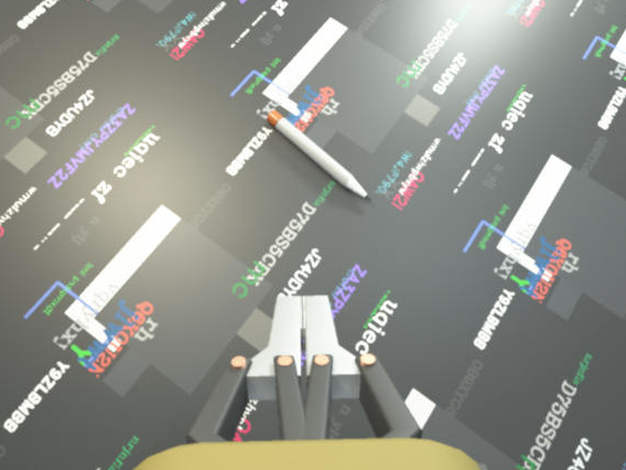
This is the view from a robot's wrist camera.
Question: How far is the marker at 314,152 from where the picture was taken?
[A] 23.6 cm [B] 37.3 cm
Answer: [B]

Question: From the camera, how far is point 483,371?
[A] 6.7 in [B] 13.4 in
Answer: [B]

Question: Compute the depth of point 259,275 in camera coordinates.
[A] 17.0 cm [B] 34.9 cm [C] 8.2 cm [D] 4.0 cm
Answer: [B]

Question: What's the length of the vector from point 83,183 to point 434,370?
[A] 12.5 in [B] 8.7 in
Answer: [A]

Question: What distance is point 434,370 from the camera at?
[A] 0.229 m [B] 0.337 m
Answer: [B]

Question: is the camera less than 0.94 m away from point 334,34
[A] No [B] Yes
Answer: [B]

